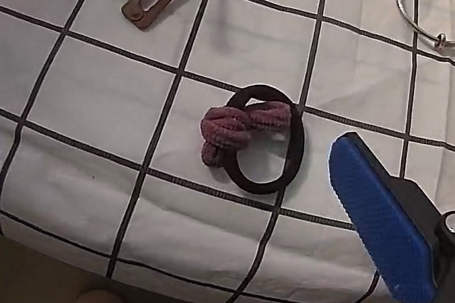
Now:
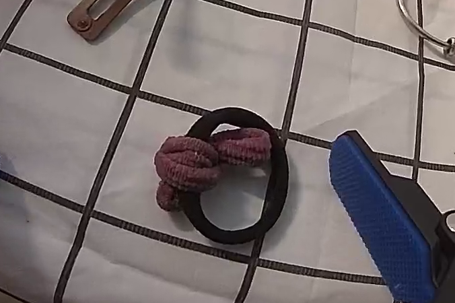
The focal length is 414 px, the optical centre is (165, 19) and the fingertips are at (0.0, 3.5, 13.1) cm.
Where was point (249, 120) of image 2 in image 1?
[274, 95]
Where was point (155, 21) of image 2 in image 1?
[196, 13]
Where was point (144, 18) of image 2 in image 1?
[187, 10]
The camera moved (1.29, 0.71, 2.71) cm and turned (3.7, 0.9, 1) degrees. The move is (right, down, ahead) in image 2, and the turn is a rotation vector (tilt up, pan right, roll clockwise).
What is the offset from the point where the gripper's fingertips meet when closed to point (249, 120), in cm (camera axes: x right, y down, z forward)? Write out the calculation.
Match in image 1: (274, 95)
Lens distortion: small
Without the rotation = (274, 95) rotated by (-3.7, -0.9, -1) degrees = (270, 121)
Shift in x = 270 − 249 = 21 px
Pixels from centre = 270 − 165 = 105 px
Depth = (focal length × move right − pixels from centre × move ahead) / shift = (414 × 1.29 − 105 × 2.71) / 21 = (534.06 − 284.55) / 21 = 249.51 / 21 = 11.9 cm
Right of the camera = (x − centre x) × depth / focal length = (249 − 165) × 11.9 / 414 = 2.4 cm
Down from the camera = (y − centre y) × depth / focal length = (120 − 19) × 11.9 / 414 = 2.9 cm
Offset = (right, down, depth) − fingertips = (2.4, 2.9, 11.9) − (0.0, 3.5, 13.1) = (2.4, -0.6, -1.2) cm
Between the fingers? maybe
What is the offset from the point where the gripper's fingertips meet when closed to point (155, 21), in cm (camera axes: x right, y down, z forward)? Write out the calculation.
Match in image 1: (196, 13)
Lens distortion: small
Without the rotation = (196, 13) rotated by (-3.7, -0.9, -1) degrees = (190, 39)
Shift in x = 190 − 155 = 35 px
Pixels from centre = 190 − 165 = 25 px
Depth = (focal length × move right − pixels from centre × move ahead) / shift = (414 × 1.29 − 25 × 2.71) / 35 = (534.06 − 67.75) / 35 = 466.31 / 35 = 13.3 cm
Right of the camera = (x − centre x) × depth / focal length = (155 − 165) × 13.3 / 414 = -0.3 cm
Down from the camera = (y − centre y) × depth / focal length = (21 − 19) × 13.3 / 414 = 0.1 cm
Offset = (right, down, depth) − fingertips = (-0.3, 0.1, 13.3) − (0.0, 3.5, 13.1) = (-0.3, -3.4, 0.2) cm
Between the fingers? no
